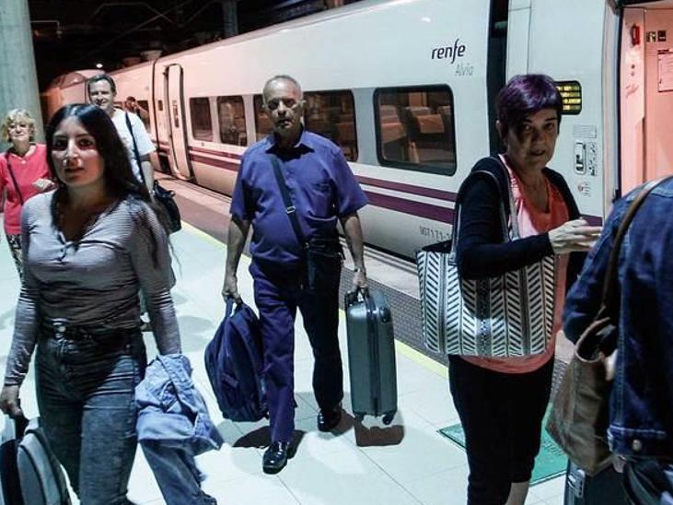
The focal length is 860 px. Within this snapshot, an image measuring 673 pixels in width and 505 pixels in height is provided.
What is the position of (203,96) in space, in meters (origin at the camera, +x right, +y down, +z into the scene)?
(-2.00, -2.37, 13.46)

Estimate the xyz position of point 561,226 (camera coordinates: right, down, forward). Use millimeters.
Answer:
(633, -74, 2391)

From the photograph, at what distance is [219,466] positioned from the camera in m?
4.03

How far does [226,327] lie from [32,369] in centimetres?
227

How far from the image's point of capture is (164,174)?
17605 mm

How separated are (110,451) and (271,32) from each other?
8.17m

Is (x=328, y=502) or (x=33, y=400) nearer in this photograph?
(x=328, y=502)

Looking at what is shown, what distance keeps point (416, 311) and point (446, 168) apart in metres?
1.30

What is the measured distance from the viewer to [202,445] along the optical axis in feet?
9.08

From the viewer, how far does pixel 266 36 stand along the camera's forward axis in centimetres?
1041

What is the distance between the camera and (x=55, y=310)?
276 centimetres

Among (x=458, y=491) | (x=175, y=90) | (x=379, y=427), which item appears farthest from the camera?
(x=175, y=90)

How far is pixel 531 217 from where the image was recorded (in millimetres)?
2490

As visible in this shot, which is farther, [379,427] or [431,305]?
[379,427]

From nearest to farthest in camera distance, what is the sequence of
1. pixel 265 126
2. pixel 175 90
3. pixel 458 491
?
pixel 458 491 → pixel 265 126 → pixel 175 90

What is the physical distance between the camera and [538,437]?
8.62 feet

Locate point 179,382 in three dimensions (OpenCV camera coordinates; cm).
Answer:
(-48, 40, 275)

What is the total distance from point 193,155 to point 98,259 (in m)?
12.3

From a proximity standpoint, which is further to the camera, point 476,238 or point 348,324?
point 348,324

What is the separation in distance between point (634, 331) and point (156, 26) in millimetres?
29687

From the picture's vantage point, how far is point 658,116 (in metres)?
5.37

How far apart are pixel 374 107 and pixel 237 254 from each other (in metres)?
4.02

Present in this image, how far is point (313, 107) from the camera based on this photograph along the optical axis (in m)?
9.23
